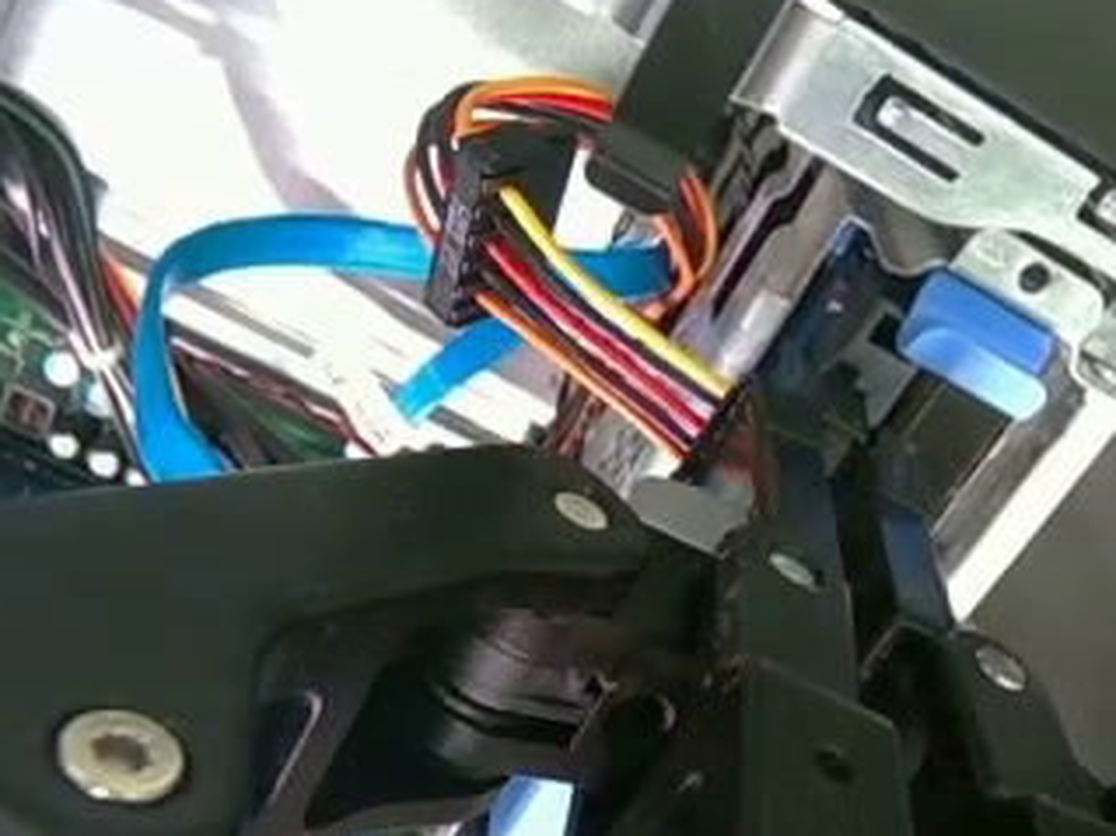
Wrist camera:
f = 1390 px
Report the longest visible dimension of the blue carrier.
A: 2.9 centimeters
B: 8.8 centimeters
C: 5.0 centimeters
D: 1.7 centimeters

D

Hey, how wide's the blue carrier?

1.0 centimeters

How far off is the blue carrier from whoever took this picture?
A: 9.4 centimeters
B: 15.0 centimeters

B

